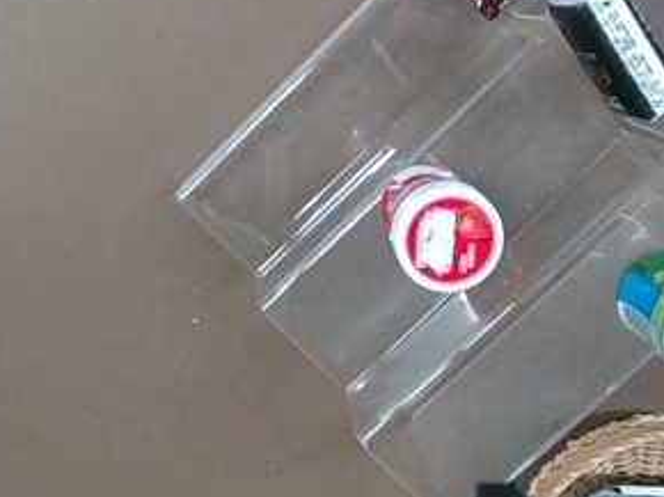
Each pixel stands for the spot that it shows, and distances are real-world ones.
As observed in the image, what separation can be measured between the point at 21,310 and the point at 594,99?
40.7 cm

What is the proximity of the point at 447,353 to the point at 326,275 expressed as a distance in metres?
0.093

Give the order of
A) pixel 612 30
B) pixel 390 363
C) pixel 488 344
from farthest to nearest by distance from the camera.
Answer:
1. pixel 390 363
2. pixel 488 344
3. pixel 612 30

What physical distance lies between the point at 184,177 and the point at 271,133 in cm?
6.5

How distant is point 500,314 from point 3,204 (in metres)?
0.330

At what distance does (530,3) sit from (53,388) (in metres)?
0.406

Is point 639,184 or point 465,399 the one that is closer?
point 639,184

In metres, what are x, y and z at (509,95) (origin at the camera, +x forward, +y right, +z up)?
(0.591, 0.115, 0.100)

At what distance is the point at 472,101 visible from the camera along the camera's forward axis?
58.9 cm

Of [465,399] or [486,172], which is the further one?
[486,172]

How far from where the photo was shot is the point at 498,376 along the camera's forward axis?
54.9 centimetres

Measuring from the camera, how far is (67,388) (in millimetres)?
629

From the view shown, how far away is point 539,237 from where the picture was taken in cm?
61.0

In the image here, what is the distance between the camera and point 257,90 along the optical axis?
58.7cm

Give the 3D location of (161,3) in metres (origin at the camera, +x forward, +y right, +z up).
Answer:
(0.570, -0.110, 0.158)

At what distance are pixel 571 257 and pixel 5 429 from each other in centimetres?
39.9

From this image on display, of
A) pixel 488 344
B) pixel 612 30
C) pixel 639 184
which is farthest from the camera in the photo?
pixel 488 344

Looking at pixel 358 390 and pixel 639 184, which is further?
pixel 358 390

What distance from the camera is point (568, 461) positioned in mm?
632

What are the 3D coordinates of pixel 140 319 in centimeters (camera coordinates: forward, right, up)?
(61.9, -13.1, -4.8)

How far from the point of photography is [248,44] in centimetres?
57.9

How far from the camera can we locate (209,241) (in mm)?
611

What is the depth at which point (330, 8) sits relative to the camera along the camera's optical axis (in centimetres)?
57.6
